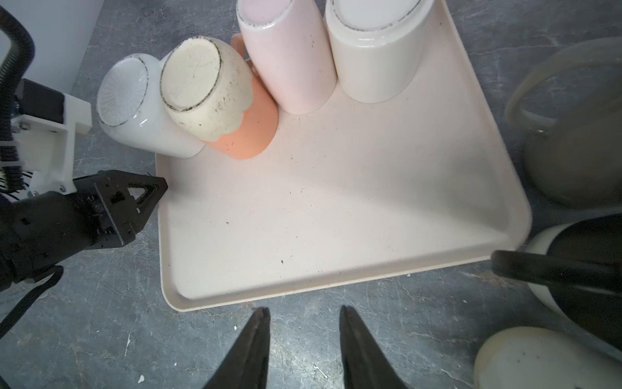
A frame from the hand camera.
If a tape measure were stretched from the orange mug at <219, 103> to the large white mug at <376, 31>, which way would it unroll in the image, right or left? right
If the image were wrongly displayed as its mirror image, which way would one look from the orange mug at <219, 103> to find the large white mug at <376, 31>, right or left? left
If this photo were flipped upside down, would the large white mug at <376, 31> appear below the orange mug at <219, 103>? yes
